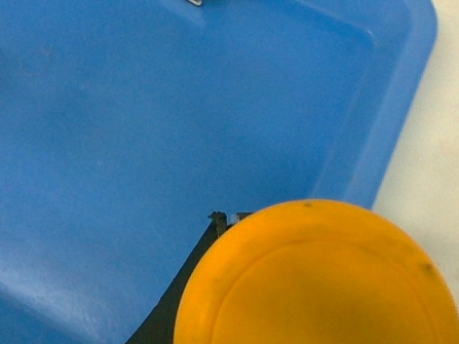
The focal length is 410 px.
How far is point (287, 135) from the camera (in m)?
0.220
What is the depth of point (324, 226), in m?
0.068
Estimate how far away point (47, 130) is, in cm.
21.7
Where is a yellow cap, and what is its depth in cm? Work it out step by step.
Pixel: (315, 289)
Edges: (185, 289), (447, 289)
Size in pixels = 447 - 185 = 262 px
True size: about 4.2 cm
Distance = focal length * true size / size in pixels = 410 * 4.2 / 262 = 6.6 cm
